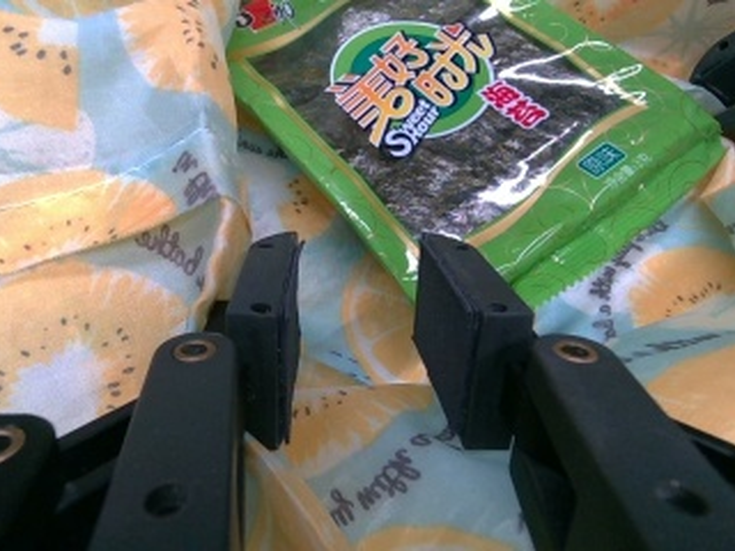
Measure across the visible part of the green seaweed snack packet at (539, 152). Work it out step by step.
True size ≈ 12.7 cm
Opposite edges: (288, 152), (722, 152)
Apparent size = 722 − 288 = 434 px
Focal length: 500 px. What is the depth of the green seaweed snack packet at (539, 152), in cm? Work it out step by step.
Distance = focal length × true size ÷ apparent size = 500 × 12.7 ÷ 434 = 14.6 cm
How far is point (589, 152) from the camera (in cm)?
13.8
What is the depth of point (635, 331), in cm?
13.6
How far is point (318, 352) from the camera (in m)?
0.133
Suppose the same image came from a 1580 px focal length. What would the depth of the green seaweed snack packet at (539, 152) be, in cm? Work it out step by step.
Distance = focal length × true size ÷ apparent size = 1580 × 12.7 ÷ 434 = 46.2 cm
